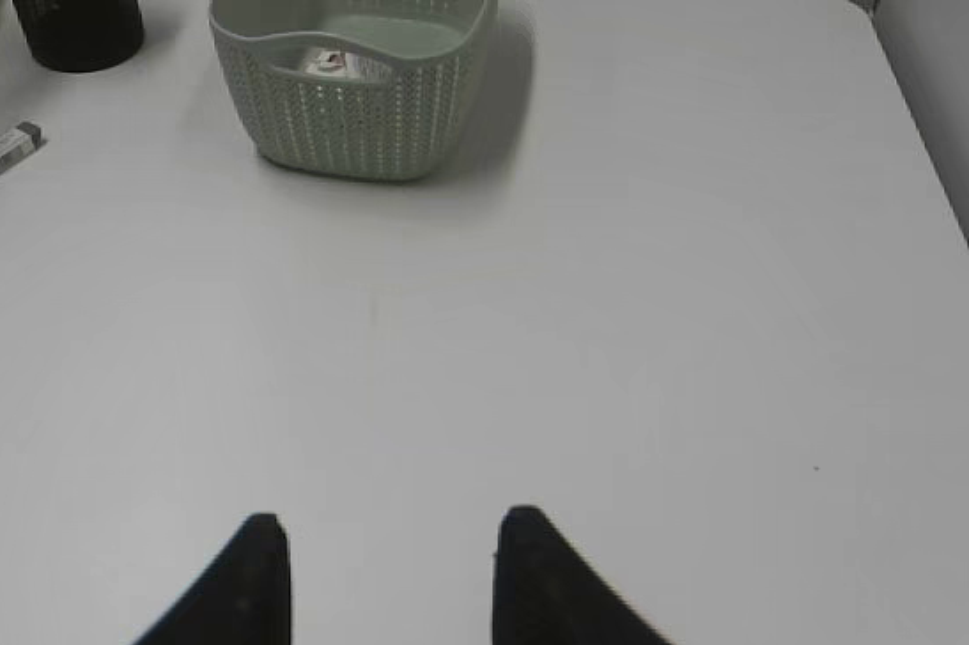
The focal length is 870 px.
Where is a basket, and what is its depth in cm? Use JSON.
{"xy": [351, 107], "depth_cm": 46.2}
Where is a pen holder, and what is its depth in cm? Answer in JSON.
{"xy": [77, 27], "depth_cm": 56.0}
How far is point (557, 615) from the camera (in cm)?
8.9
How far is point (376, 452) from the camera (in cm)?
39.7
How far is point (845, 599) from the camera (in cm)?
35.5
